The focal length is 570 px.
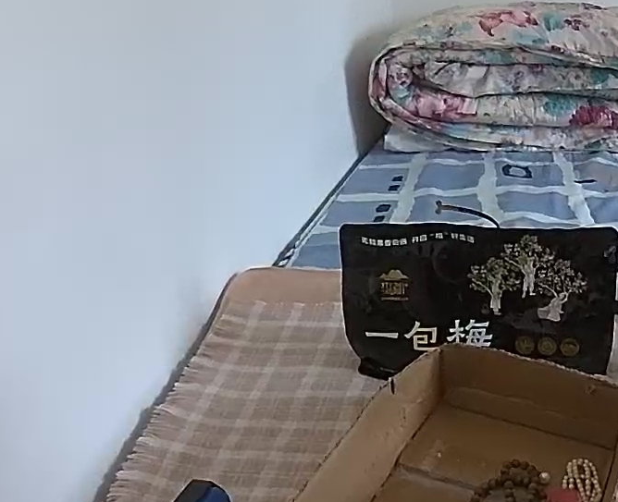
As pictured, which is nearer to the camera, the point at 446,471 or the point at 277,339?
the point at 446,471

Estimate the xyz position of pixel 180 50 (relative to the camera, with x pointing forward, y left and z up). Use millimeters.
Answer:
(603, 152, 223)

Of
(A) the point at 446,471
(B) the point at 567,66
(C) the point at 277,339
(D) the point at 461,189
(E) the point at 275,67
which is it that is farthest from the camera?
(B) the point at 567,66

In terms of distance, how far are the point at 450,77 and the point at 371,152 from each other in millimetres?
263

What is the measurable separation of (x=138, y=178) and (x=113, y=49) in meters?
0.129

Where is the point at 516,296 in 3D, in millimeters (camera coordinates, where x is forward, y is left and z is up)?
(454, -173, -37)

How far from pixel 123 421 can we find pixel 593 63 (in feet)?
3.539

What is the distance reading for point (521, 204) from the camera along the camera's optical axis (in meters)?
0.880

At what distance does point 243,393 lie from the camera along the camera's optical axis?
1.754 feet

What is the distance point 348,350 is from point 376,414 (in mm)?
176

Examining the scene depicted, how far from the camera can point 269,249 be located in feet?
2.781

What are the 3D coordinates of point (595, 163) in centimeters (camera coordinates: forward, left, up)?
(104.9, -56.9, 19.4)

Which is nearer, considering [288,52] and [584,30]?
[288,52]

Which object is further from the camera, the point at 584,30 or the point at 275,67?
the point at 584,30

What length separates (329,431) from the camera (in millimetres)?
464

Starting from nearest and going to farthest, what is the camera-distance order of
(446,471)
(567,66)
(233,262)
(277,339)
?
1. (446,471)
2. (277,339)
3. (233,262)
4. (567,66)

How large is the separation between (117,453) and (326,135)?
2.465ft

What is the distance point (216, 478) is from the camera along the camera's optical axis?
436 millimetres

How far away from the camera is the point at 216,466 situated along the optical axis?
0.448 m

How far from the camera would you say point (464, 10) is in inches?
46.04

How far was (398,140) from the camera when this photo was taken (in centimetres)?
124.9

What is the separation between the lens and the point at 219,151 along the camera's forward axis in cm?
70.5

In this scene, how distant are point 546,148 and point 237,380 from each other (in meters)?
0.912
